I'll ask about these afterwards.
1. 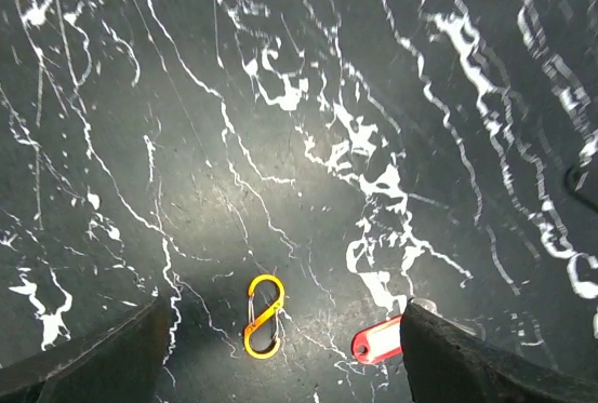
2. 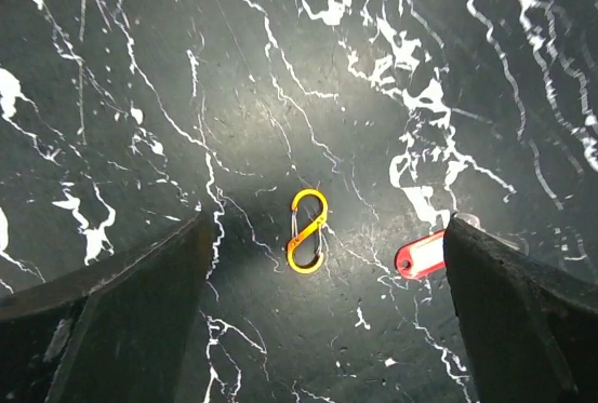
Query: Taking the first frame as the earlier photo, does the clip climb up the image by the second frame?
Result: yes
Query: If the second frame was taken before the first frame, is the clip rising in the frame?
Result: no
